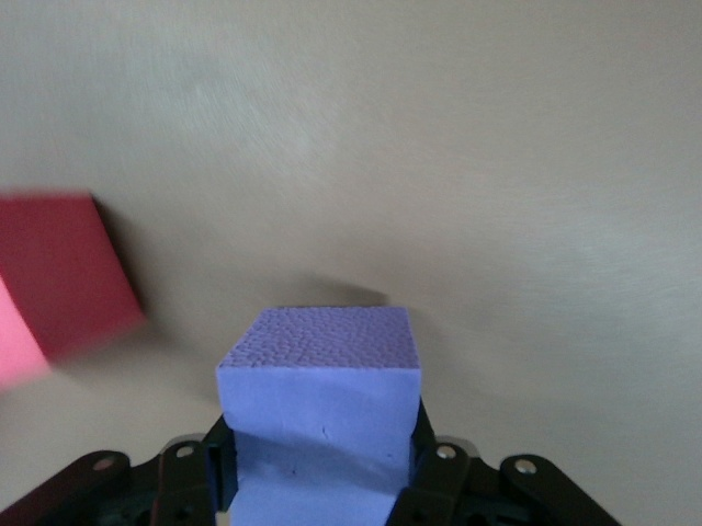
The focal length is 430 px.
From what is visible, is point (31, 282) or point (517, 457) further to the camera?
point (31, 282)

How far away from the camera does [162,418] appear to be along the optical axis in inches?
8.04

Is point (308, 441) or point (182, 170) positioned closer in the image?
point (308, 441)

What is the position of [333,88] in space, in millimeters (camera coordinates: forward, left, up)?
(175, 8, 74)

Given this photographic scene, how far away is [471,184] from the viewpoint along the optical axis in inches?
7.04

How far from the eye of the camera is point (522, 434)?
197 millimetres

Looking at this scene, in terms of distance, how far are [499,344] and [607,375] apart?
2.01 inches

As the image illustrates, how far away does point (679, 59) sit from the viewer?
0.548 ft

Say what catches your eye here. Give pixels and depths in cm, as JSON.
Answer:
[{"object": "red block", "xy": [61, 274], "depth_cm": 15.5}]

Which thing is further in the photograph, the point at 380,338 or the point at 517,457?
the point at 380,338

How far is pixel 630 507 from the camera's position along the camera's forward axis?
20.1cm

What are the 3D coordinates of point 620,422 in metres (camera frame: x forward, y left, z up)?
(0.194, -0.122, -0.071)

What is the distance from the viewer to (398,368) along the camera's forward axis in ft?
0.388

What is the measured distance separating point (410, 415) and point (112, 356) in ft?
0.502

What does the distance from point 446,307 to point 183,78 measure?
0.489 feet

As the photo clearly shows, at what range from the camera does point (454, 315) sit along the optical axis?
0.189 meters

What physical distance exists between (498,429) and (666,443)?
0.077 meters

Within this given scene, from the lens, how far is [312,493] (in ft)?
0.418
